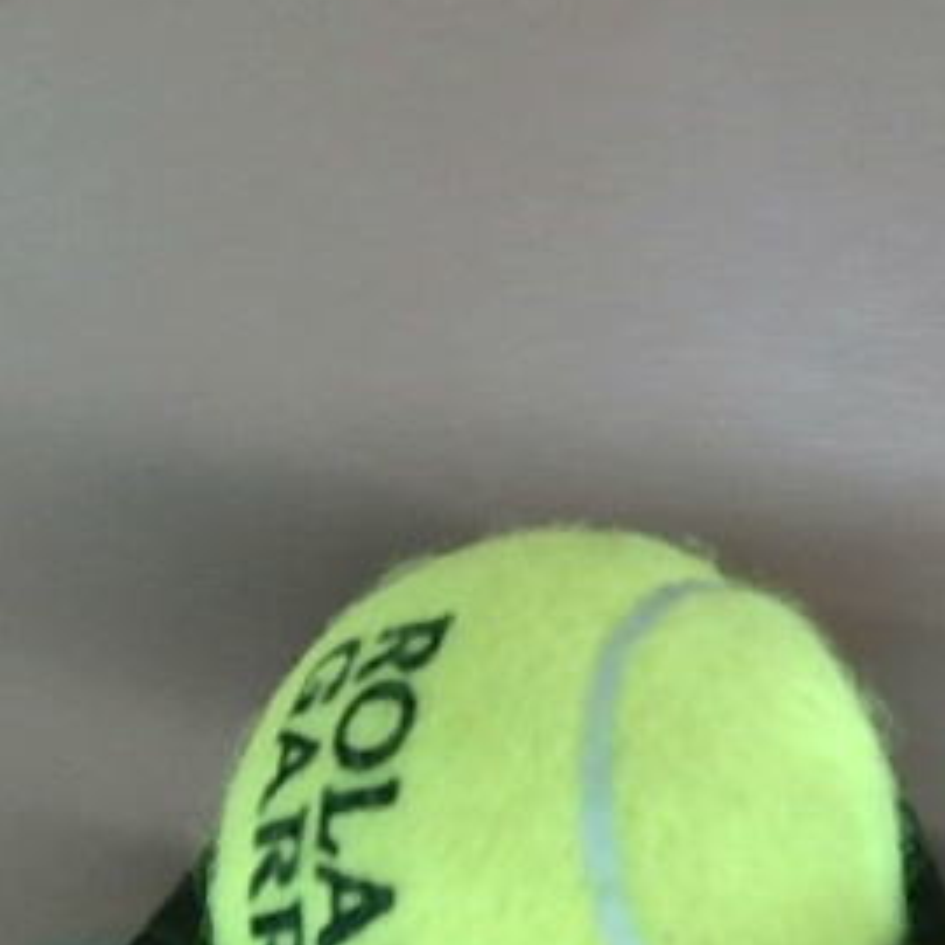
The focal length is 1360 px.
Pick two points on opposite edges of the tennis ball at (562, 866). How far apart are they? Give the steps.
Actual size ≈ 6.2 cm
Edge pixels: (215, 866), (901, 866)
Apparent size = 901 - 215 = 686 px
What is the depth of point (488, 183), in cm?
18.3
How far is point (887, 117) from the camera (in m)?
0.178
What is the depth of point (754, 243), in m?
0.178
